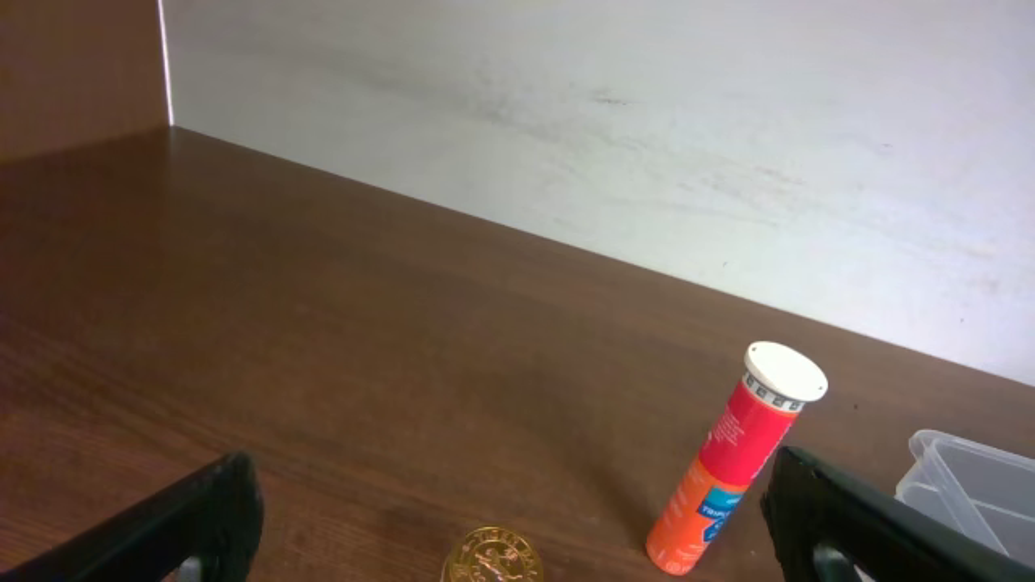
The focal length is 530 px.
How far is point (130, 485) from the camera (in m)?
0.26
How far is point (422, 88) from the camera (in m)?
0.58
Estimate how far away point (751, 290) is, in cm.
61.0
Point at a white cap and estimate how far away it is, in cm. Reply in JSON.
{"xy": [785, 371], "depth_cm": 21.4}
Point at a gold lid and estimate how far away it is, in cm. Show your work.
Location: (494, 556)
Edge pixels: (450, 554), (536, 554)
Span in the image = 536 − 450 = 86 px
Actual span ≈ 4.4 cm
Depth = focal length × actual span / span in the image = 530 × 4.4 / 86 = 27.1 cm
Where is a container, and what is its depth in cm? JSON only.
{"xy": [993, 498], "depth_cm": 27.9}
